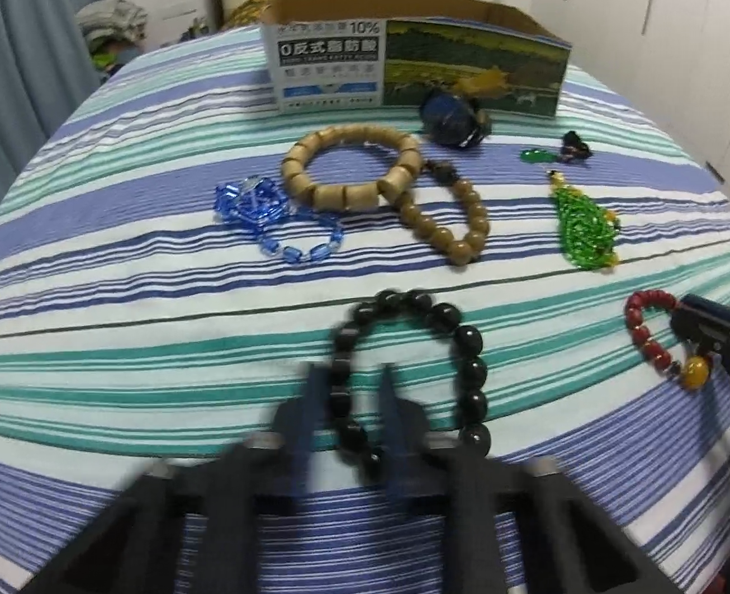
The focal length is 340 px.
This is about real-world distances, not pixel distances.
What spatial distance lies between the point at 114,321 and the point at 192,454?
0.078 metres

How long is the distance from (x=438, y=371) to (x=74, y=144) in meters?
0.401

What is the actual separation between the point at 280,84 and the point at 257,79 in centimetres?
11.2

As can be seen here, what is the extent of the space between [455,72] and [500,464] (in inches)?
11.06

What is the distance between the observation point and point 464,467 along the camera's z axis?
7.1 cm

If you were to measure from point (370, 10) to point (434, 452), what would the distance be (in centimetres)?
45.5

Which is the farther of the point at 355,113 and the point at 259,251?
the point at 355,113

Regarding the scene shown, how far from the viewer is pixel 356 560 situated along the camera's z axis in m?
0.088

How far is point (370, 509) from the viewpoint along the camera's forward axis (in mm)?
99

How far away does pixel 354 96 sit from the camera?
246 millimetres

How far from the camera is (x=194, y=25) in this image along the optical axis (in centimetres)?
154.6

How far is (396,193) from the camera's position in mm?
168

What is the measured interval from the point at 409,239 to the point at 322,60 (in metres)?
0.165

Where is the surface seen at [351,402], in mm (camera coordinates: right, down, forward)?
(-4, 36, 114)

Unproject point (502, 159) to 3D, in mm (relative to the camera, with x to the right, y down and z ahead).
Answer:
(100, -98, 221)

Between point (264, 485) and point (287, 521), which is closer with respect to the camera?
point (264, 485)

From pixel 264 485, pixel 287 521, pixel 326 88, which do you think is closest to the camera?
pixel 264 485

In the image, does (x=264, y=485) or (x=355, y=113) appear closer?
(x=264, y=485)

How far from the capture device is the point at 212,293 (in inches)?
5.72

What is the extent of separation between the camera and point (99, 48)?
115.3 cm

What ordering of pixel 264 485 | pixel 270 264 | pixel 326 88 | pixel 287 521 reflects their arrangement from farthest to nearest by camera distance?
1. pixel 326 88
2. pixel 270 264
3. pixel 287 521
4. pixel 264 485

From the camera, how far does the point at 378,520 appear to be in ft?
0.316

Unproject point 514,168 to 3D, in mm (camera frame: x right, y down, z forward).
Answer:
(107, -90, 216)
